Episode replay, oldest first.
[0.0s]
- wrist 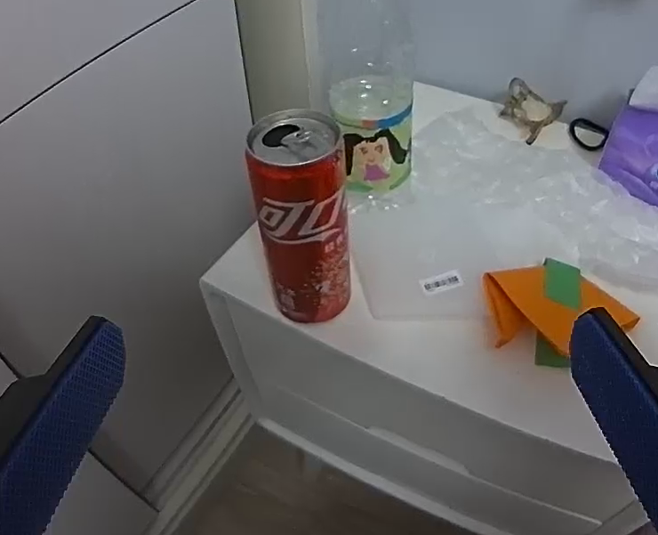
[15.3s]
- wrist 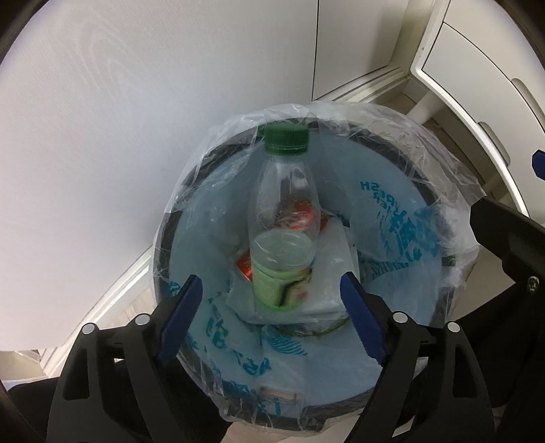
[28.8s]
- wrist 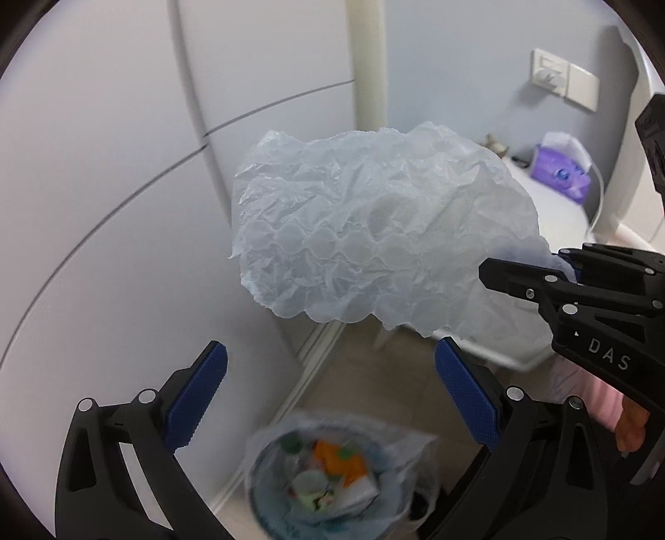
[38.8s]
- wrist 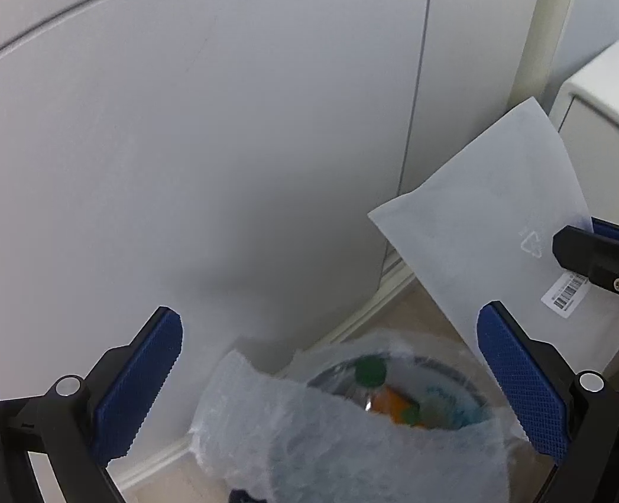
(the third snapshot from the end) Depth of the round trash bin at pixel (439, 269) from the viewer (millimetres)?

roughly 131 millimetres

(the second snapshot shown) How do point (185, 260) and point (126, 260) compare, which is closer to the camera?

point (185, 260)

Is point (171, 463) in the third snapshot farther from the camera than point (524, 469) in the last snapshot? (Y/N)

N

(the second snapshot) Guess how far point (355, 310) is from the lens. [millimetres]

roughly 85 millimetres

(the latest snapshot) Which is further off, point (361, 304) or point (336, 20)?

point (361, 304)

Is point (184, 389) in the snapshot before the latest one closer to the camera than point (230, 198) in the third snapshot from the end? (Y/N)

Y

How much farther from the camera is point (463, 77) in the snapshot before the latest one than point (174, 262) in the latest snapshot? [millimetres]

114 millimetres

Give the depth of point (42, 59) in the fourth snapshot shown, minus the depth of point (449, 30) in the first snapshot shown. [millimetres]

-425 millimetres

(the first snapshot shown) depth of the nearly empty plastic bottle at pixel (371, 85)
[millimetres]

roughly 361 millimetres

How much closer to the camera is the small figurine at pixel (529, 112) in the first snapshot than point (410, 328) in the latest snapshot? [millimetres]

228 millimetres

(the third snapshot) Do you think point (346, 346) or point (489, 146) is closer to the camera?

point (489, 146)

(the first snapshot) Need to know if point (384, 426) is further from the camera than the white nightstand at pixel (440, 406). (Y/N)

Y

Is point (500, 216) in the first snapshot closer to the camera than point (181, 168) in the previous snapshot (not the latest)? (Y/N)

N

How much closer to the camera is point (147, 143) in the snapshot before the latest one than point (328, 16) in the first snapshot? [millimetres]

436 millimetres

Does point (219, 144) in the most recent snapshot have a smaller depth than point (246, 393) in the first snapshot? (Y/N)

Y

